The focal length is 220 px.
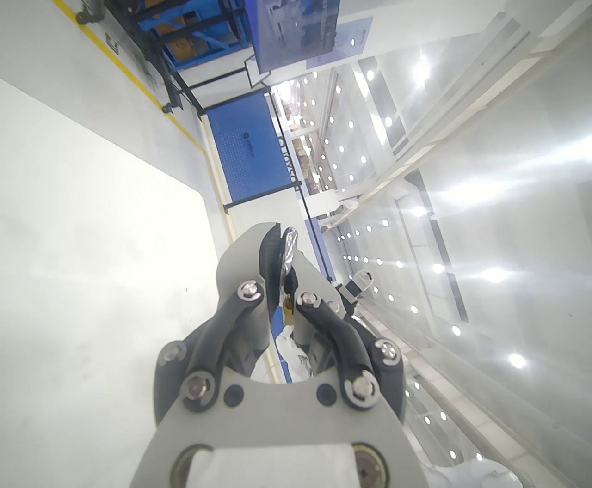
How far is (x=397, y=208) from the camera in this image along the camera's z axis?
5.177 meters

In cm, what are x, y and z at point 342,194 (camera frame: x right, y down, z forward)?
(139.7, -124.6, 562.1)

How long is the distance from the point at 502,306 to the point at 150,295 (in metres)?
4.945

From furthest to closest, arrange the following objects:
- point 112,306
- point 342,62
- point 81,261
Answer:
point 342,62, point 112,306, point 81,261

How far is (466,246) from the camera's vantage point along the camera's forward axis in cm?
381.9

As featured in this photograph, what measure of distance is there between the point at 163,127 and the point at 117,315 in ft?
7.592

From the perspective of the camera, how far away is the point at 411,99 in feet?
12.366

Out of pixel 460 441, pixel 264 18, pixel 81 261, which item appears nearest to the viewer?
pixel 81 261

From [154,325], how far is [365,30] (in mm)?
3581

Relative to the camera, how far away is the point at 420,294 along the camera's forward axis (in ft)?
16.641

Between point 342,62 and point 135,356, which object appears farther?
point 342,62

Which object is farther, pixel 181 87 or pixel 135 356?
pixel 181 87

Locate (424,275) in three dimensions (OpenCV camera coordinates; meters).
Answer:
(3.055, 0.702, 4.865)

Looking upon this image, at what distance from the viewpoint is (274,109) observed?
10.600 feet

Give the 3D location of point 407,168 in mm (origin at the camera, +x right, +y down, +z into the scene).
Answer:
(2443, -1532, 4429)

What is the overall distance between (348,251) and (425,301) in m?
2.548

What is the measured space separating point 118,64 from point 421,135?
14.161 ft

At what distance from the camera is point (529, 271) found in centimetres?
299.3

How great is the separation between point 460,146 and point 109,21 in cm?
473.5

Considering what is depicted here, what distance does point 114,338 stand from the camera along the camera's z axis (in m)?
0.264

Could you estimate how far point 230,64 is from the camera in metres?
2.655

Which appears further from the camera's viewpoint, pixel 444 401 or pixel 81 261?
pixel 444 401

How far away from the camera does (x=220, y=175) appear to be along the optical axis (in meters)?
3.216
